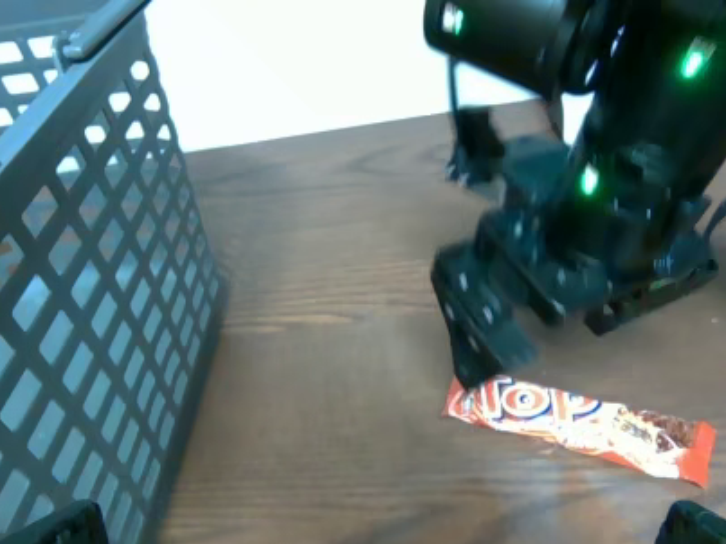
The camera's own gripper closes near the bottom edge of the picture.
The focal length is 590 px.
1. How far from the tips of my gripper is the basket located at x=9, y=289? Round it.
The basket located at x=9, y=289 is 8 inches away.
